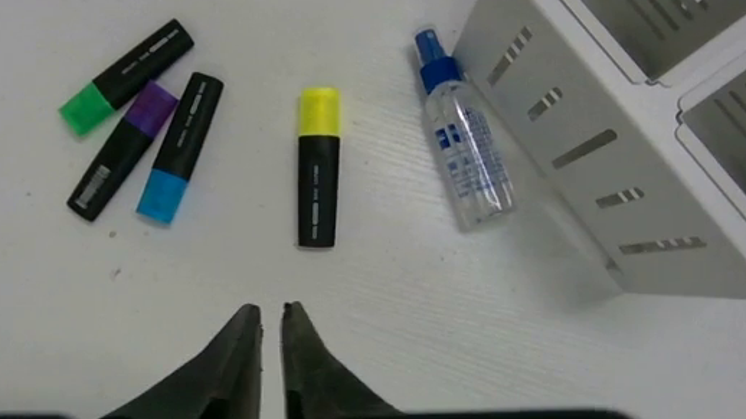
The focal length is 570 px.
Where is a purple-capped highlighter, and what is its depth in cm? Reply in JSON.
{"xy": [153, 107], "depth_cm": 38.1}
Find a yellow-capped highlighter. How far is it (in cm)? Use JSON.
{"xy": [320, 104], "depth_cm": 36.9}
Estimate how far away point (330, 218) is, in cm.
36.8
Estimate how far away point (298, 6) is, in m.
0.391
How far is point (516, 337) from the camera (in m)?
0.363
